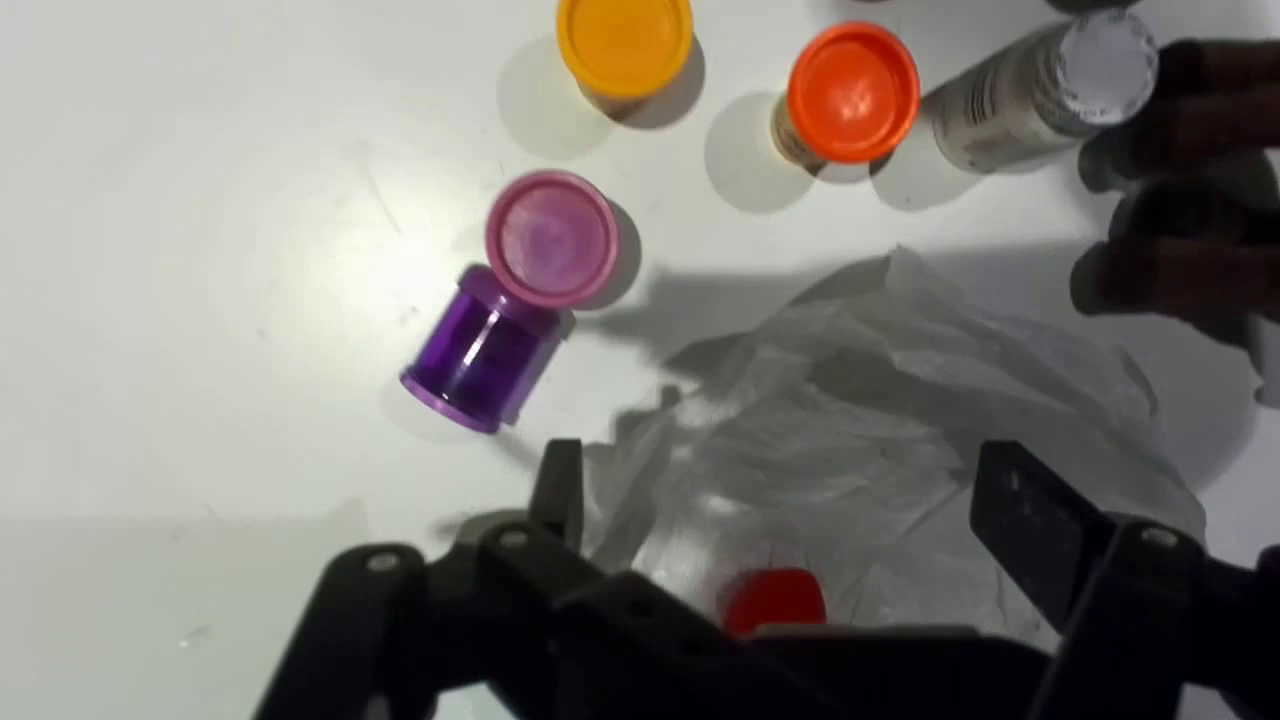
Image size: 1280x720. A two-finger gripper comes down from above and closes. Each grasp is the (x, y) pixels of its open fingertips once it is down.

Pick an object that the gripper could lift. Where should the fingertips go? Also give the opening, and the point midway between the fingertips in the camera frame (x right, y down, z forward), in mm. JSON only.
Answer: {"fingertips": [[471, 234], [637, 245]], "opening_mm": 68, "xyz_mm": [-36, -51, 303]}

